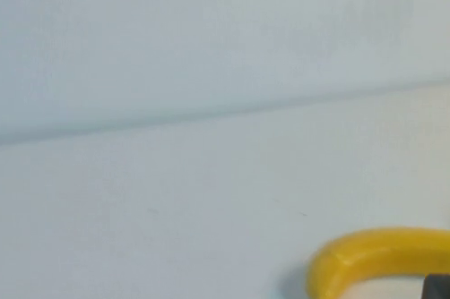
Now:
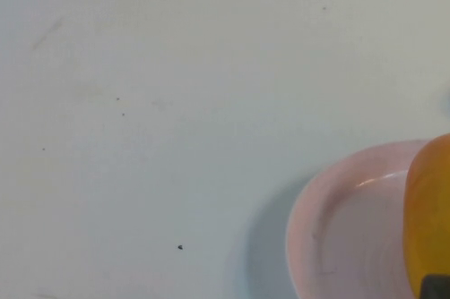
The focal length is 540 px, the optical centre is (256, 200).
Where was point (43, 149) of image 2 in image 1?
out of view
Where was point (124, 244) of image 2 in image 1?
out of view
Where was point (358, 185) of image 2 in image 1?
out of view
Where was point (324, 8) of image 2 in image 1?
[158, 211]
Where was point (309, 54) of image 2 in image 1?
[148, 265]
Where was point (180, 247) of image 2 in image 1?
out of view
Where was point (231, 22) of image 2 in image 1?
[70, 244]
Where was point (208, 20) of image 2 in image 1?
[47, 246]
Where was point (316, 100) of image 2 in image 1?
out of view
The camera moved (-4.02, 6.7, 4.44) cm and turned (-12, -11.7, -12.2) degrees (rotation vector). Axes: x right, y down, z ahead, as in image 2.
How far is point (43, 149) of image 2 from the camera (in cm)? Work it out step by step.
Same point in image 1: out of view, so can't triangulate
Depth ≈ 35.1 cm
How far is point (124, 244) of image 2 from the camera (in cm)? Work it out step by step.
Same point in image 1: out of view, so can't triangulate
Depth ≈ 28.8 cm
